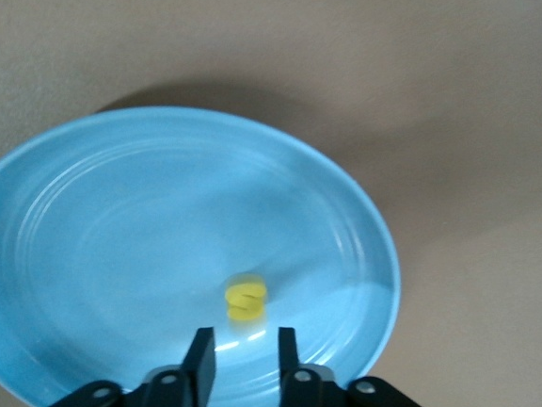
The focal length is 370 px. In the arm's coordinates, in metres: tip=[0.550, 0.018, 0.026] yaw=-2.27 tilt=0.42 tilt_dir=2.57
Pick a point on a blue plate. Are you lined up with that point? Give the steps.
Blue plate: at (78, 216)
Going straight down, the gripper lands at: (245, 311)
Gap right in the picture: about -0.070 m
Gap up in the picture: about 0.057 m
Picture right, in the arm's axes = (cos(yaw), sin(yaw)) = (cos(-2.27), sin(-2.27)) = (-0.644, -0.765)
Picture up, in the arm's axes = (-sin(yaw), cos(yaw)) = (0.765, -0.644)
Move = gap right * picture right + gap up * picture up = -0.070 * (-0.644, -0.765) + 0.057 * (0.765, -0.644) = (0.089, 0.017) m
Goal = tip + move = (0.550, 0.018) + (0.089, 0.017) = (0.639, 0.035) m
Length of the move = sqrt(0.089^2 + 0.017^2) = 0.091 m
Lined up (within 0.02 m)? 0.091 >= 0.02, so no
